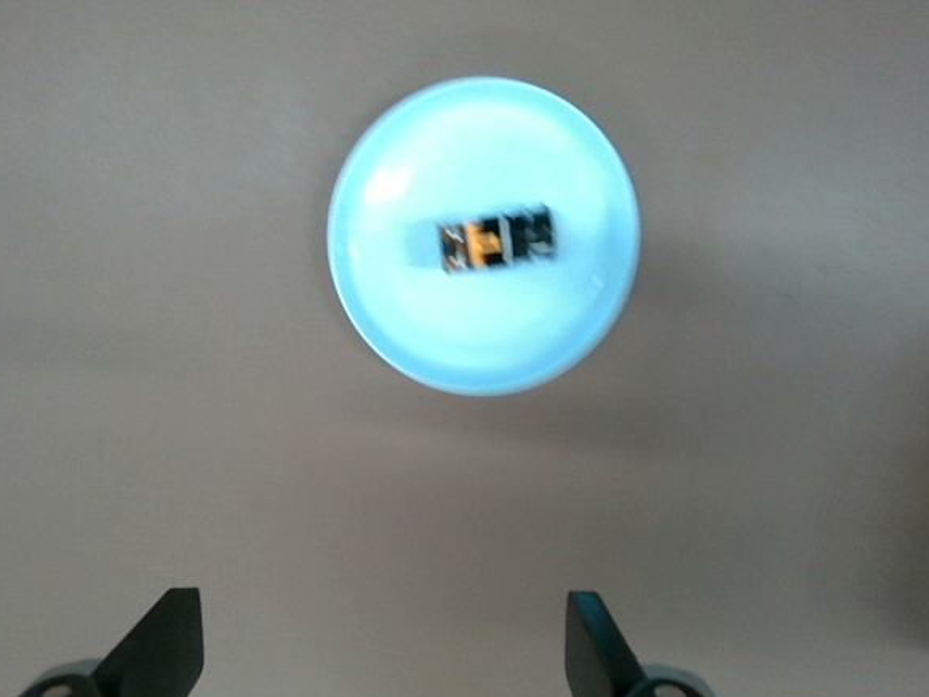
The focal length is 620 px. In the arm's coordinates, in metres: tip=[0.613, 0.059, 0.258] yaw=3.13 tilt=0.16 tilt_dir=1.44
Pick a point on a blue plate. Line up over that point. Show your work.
Blue plate: at (475, 147)
Where the gripper would land: (414, 387)
Error right in the image ~ 0.040 m
Error up in the image ~ 0.149 m
Image right, in the arm's axes = (cos(yaw), sin(yaw)) = (cos(3.13), sin(3.13)) = (-1.000, 0.012)
Image up, in the arm's axes = (-sin(yaw), cos(yaw)) = (-0.012, -1.000)
Move = error right * image right + error up * image up = 0.040 * (-1.000, 0.012) + 0.149 * (-0.012, -1.000) = (-0.042, -0.149) m
Goal = tip + move = (0.613, 0.059) + (-0.042, -0.149) = (0.571, -0.090) m
Distance to move = sqrt((-0.042)**2 + (-0.149)**2) = 0.155 m
Lined up to begin with (within 0.02 m)? 0.155 >= 0.02, so no
